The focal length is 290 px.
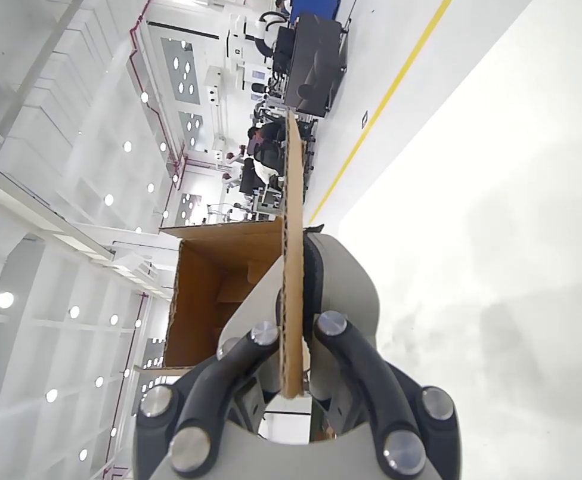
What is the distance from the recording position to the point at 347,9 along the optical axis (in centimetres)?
343.9

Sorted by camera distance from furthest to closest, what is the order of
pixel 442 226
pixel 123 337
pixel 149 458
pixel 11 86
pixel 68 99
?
pixel 123 337
pixel 68 99
pixel 11 86
pixel 442 226
pixel 149 458

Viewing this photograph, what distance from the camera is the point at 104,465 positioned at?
5.355 meters

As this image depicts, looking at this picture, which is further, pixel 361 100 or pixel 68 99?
pixel 68 99

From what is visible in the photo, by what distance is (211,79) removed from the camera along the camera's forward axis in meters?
6.382

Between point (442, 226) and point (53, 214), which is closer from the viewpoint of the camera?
point (442, 226)

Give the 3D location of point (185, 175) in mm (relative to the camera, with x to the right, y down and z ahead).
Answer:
(-2599, -1592, 7151)

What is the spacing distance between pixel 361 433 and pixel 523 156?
293 mm

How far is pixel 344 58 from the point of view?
127.75 inches

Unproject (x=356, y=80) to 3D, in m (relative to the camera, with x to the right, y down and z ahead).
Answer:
(0.630, -1.560, 2.745)

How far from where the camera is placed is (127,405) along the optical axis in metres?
5.968

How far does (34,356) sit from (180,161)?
4.884m

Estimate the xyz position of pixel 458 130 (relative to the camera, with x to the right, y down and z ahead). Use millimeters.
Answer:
(204, -135, 333)

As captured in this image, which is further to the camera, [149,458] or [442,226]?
[442,226]

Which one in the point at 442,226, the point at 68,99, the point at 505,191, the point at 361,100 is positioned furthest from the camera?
the point at 68,99

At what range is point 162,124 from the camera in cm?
671.3

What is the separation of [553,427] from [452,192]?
25.2 cm

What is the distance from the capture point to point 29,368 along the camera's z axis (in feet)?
13.336

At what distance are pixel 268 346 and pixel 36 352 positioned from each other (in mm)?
5858

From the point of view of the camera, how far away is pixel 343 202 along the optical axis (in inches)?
102.52

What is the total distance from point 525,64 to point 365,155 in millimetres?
2115

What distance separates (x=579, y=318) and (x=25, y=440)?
6198 millimetres

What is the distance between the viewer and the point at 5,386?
3.662m
